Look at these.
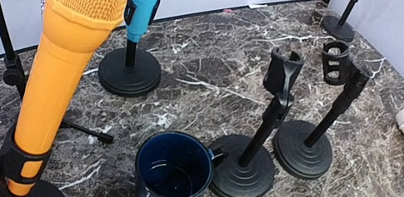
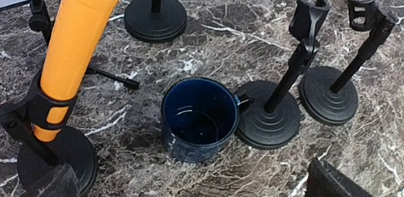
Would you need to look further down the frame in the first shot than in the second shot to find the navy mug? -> yes
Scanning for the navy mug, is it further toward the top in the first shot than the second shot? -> no
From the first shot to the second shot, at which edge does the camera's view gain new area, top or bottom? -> bottom
